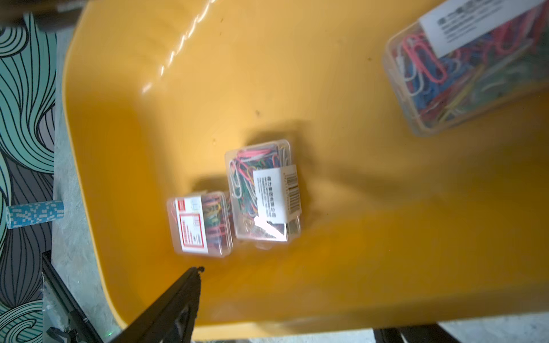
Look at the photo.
[request] Would you say the yellow tray at x=256, y=85 is less than 7.4 centimetres from the gripper's fingertips? True or false?
[reply] false
